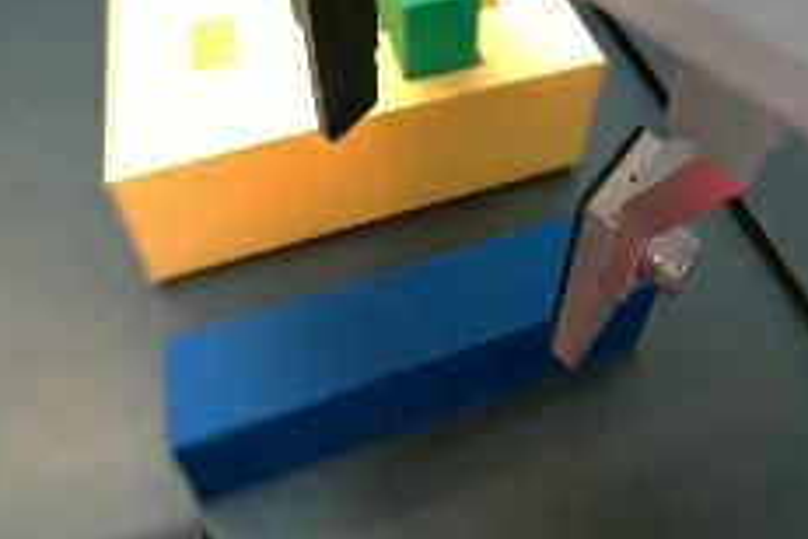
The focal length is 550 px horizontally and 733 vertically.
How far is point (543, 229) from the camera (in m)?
0.237
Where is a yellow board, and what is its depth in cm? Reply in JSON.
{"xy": [218, 155], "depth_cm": 23.0}
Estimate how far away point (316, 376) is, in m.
0.201
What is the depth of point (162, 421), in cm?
23.1
